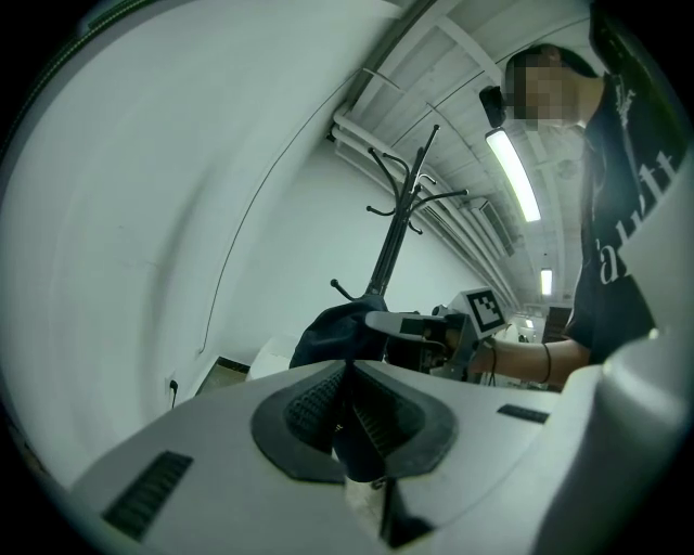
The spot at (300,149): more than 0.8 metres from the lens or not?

Yes.

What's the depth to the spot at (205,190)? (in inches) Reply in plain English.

The spot at (205,190) sits 13.4 inches from the camera.

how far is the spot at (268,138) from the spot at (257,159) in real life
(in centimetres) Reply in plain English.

The 3D distance between the spot at (257,159) and the spot at (268,138) comes to 9.9 centimetres.

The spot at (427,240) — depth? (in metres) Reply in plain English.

The depth of the spot at (427,240) is 2.197 metres.

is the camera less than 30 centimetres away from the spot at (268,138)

No.

